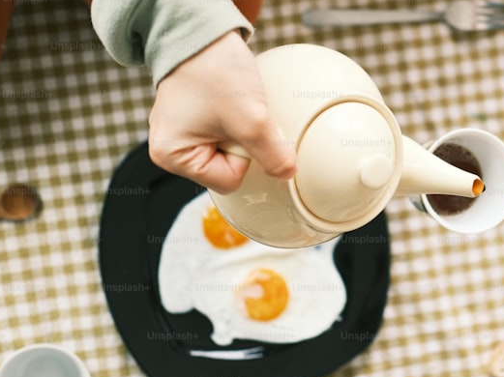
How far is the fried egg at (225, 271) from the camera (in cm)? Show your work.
Edge pixels: (158, 286), (346, 286)
True size ≈ 22.3 cm
Size in pixels = 346 − 158 = 188 px
Focal length ≈ 780 px
Distance = focal length × true size / size in pixels = 780 × 22.3 / 188 = 92.5 cm
